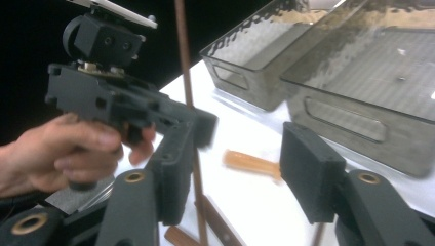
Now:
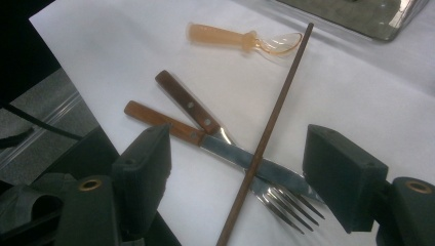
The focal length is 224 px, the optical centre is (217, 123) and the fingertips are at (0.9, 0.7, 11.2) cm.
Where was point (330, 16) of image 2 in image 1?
[357, 148]
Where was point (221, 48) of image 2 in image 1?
[254, 173]
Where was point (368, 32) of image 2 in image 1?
[399, 166]
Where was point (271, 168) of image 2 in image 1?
out of view
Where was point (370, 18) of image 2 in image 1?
[397, 156]
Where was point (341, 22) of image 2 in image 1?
[368, 153]
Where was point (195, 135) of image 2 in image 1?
out of view
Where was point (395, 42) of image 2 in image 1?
[430, 177]
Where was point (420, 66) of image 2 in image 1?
out of view
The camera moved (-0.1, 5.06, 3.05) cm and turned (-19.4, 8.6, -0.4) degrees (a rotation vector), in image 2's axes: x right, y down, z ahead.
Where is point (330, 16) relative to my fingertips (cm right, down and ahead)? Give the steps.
Same point in image 1: (357, 148)
Lens distortion: small
With the camera's turn undone = (357, 148) rotated by (19.4, -8.6, 0.4) degrees = (316, 73)
Parallax in y = 73 - 16 = 57 px
Pixels from centre = 73 - 123 = -50 px
Depth = (focal length × move down - pixels from centre × move ahead) / parallax = (224 × 5.06 - (-50) × 3.05) / 57 = (1133.44 - (-152.5)) / 57 = 1285.94 / 57 = 22.6 cm
Right of the camera ≈ 11.6 cm
Down from the camera ≈ -10.8 cm
Offset = (right, down, depth) - fingertips = (11.6, -10.8, 22.6) - (0.9, 0.7, 11.2) = (10.7, -11.5, 11.4) cm
Between the fingers? no
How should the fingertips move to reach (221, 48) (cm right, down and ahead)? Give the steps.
Same point in image 1: (254, 173)
Lens distortion: small
With the camera's turn undone = (254, 173) rotated by (19.4, -8.6, 0.4) degrees = (219, 96)
Parallax in y = 96 - 48 = 48 px
Pixels from centre = 96 - 123 = -27 px
Depth = (focal length × move down - pixels from centre × move ahead) / parallax = (224 × 5.06 - (-27) × 3.05) / 48 = (1133.44 - (-82.35)) / 48 = 1215.79 / 48 = 25.3 cm
Right of the camera = (x - centre x) × depth / focal length = (221 - 217) × 25.3 / 224 = 0.5 cm
Down from the camera = (y - centre y) × depth / focal length = (48 - 123) × 25.3 / 224 = -8.5 cm
Offset = (right, down, depth) - fingertips = (0.5, -8.5, 25.3) - (0.9, 0.7, 11.2) = (-0.4, -9.2, 14.1) cm
Between the fingers? no
